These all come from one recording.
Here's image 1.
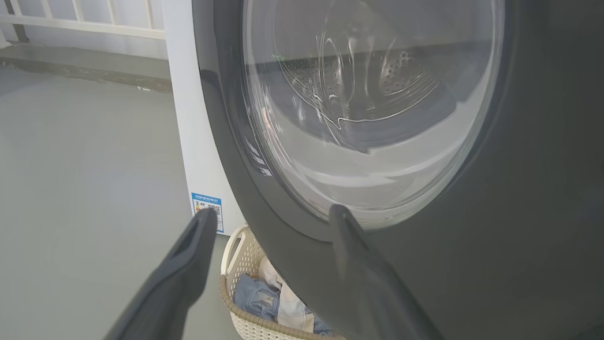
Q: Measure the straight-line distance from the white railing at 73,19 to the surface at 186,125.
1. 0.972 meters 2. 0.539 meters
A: 1. 0.972 meters
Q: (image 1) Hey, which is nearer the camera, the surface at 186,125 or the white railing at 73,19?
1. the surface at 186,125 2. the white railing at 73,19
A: 1. the surface at 186,125
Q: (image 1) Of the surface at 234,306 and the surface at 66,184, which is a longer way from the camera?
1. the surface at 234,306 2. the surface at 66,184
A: 2. the surface at 66,184
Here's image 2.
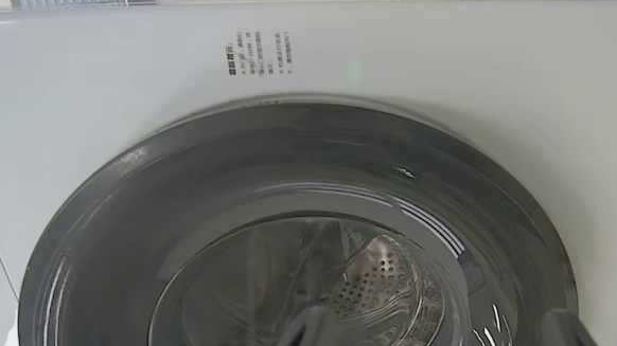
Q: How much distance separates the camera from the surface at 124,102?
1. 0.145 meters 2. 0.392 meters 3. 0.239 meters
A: 2. 0.392 meters
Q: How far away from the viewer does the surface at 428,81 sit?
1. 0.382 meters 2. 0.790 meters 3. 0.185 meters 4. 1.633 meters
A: 1. 0.382 meters
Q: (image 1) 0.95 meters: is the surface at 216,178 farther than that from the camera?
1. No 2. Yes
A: 1. No
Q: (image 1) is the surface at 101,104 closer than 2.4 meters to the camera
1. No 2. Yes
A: 2. Yes
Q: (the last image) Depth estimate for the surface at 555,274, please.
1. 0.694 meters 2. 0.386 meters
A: 2. 0.386 meters
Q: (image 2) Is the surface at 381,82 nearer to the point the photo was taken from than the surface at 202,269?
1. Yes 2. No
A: 1. Yes
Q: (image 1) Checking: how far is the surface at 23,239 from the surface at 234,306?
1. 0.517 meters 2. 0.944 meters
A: 1. 0.517 meters
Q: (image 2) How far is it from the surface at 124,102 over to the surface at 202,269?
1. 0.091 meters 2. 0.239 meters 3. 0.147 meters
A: 3. 0.147 meters
